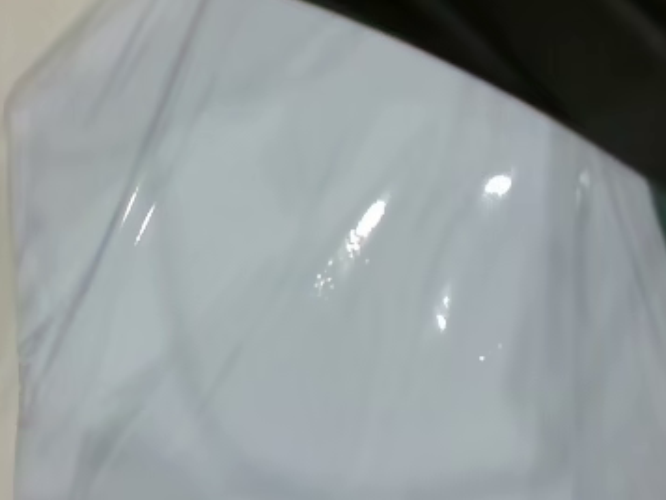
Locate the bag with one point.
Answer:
(290, 433)

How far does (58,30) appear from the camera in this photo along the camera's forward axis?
0.386 m

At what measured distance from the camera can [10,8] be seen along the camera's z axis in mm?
419

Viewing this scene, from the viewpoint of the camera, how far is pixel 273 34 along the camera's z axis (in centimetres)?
28.7

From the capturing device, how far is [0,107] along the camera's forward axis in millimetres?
396
